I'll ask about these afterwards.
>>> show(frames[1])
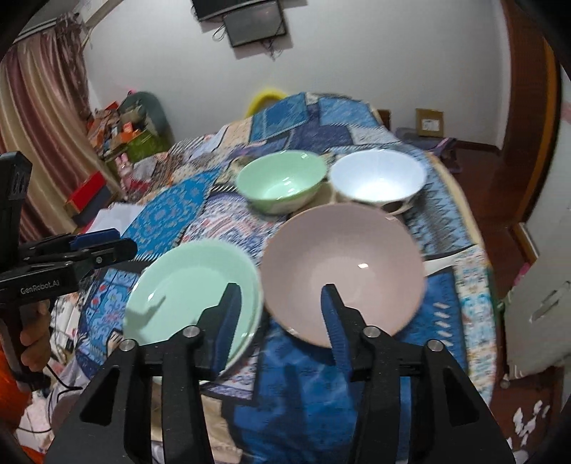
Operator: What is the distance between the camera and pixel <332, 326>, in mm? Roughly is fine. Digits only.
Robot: 93
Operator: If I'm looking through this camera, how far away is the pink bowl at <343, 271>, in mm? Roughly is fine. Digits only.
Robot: 242
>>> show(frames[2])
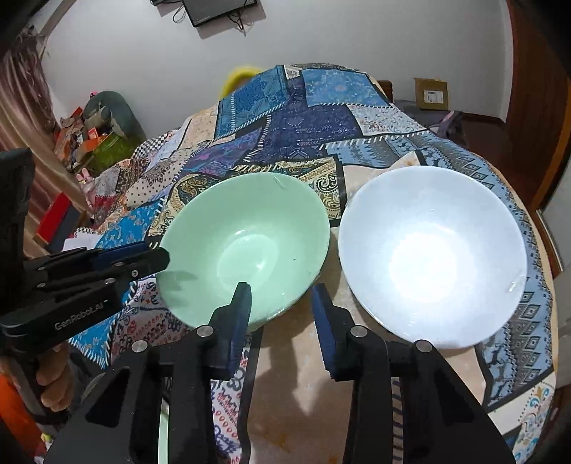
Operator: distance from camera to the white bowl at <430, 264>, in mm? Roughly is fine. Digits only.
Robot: 147
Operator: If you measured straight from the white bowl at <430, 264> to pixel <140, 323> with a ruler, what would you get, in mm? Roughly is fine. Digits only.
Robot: 267
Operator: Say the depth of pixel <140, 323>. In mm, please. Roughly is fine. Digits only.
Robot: 175
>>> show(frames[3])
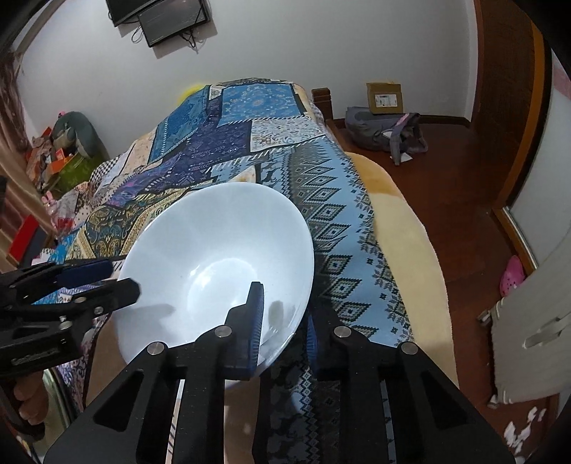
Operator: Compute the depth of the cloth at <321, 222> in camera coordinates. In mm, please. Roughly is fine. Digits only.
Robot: 143
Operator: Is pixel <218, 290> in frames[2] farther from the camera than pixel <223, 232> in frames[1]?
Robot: no
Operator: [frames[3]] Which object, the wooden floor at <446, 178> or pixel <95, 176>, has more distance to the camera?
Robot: wooden floor at <446, 178>
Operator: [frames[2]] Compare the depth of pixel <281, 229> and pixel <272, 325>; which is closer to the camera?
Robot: pixel <272, 325>
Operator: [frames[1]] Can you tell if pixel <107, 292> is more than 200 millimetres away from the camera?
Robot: yes
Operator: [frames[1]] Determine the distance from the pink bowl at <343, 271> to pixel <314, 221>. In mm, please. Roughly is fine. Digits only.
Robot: 67
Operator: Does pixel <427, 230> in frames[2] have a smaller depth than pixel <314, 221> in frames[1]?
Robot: yes
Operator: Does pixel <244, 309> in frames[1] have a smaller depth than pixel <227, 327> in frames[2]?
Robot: no
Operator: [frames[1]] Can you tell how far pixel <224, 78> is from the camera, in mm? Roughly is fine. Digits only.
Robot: 1298
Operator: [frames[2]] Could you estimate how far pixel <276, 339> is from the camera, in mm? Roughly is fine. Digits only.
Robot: 149
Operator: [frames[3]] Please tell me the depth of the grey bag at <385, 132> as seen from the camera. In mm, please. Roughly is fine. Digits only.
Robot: 1021
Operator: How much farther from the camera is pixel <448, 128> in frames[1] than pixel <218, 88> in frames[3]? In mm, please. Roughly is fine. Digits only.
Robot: 731
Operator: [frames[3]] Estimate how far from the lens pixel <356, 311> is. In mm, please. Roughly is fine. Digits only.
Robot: 108
